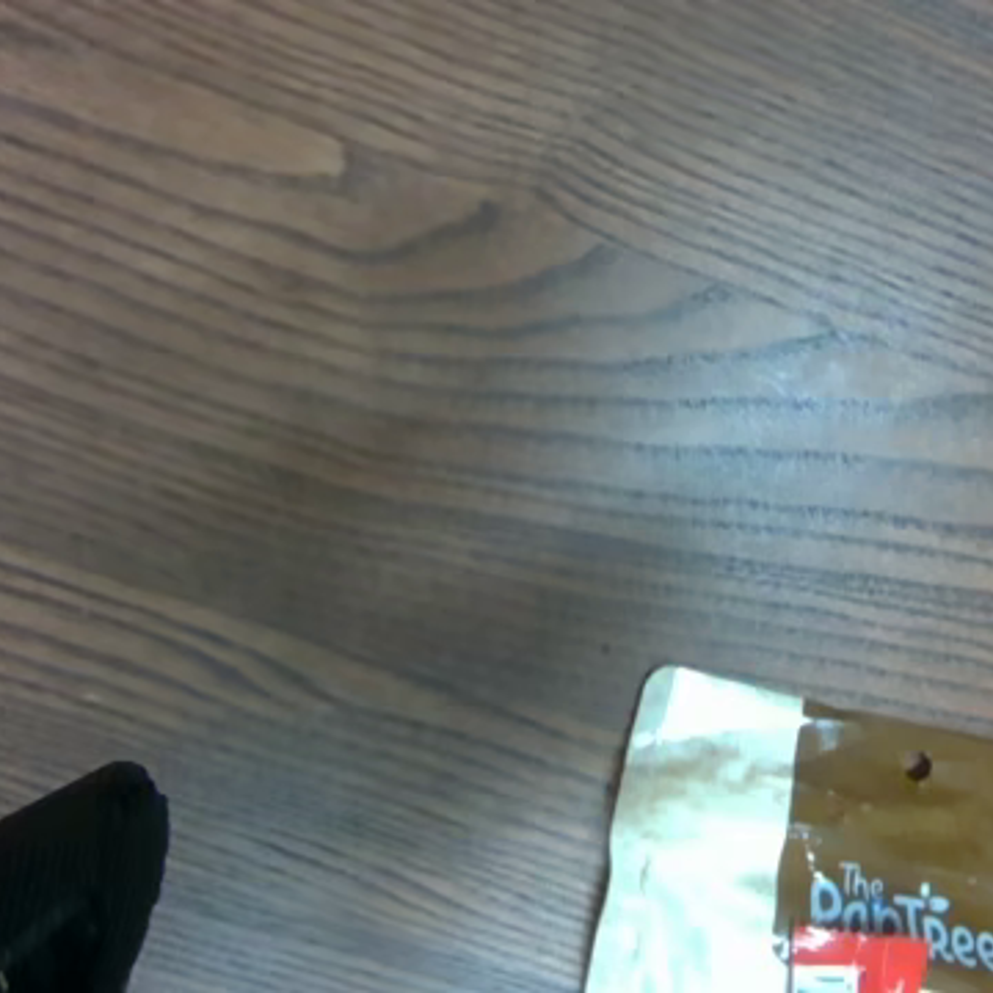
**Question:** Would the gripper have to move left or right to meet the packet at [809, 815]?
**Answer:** Right.

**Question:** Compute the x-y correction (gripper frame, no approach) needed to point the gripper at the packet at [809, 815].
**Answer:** Right by 2.0 inches, down by 4.5 inches.

